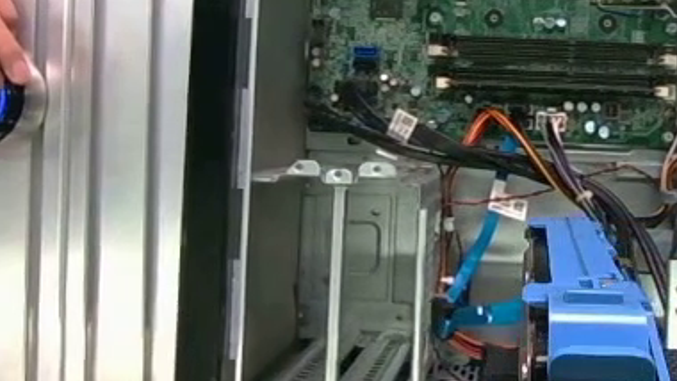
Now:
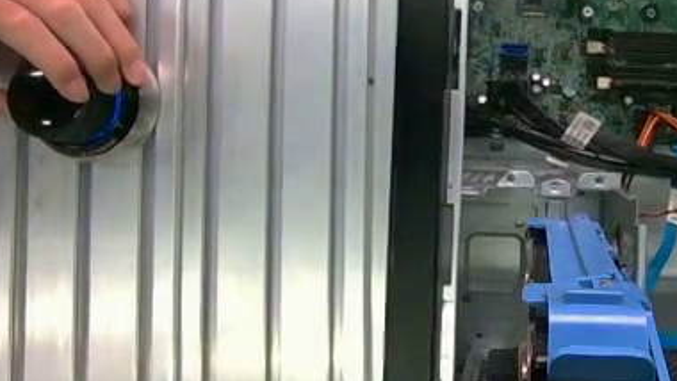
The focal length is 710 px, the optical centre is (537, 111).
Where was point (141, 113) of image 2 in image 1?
[27, 109]
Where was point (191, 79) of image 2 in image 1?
[77, 78]
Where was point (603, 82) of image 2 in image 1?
[441, 82]
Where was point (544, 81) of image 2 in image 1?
[392, 81]
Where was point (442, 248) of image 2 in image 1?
[231, 228]
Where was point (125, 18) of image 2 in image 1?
[10, 21]
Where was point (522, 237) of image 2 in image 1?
[378, 225]
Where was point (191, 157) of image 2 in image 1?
[76, 150]
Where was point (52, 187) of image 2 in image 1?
out of view
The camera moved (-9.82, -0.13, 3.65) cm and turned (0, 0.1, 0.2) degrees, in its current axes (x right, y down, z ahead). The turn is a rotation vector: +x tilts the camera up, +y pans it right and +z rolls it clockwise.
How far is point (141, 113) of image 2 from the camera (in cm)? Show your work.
In image 1: (27, 109)
Lens distortion: too large to triangulate
Depth ≈ 42.7 cm
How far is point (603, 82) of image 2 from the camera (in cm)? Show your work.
In image 1: (441, 82)
Lens distortion: small
Corrected for the turn = (441, 82) rotated by (0, -0.1, -0.2) degrees = (440, 82)
Disparity in x = 440 − 603 = -163 px
Pixels from centre = 440 − 537 = -97 px
Depth = (focal length × move right − pixels from centre × move ahead) / disparity = (710 × (-9.82) − (-97) × 3.65) / (-163) = (-6972.2 − (-354.05)) / (-163) = -6618.15 / (-163) = 40.6 cm
